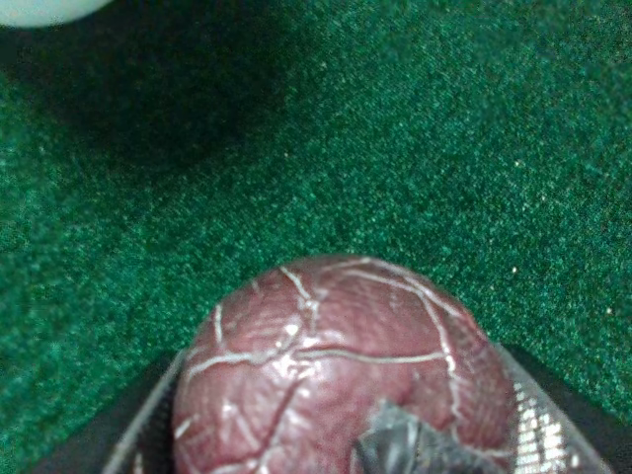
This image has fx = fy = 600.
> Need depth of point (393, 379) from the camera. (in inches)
3 inches
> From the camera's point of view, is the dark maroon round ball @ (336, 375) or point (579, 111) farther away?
point (579, 111)
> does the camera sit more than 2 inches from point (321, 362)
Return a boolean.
true
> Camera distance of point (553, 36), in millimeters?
161 millimeters
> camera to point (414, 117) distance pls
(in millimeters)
156 millimeters
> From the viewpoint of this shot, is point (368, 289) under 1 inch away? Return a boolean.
false
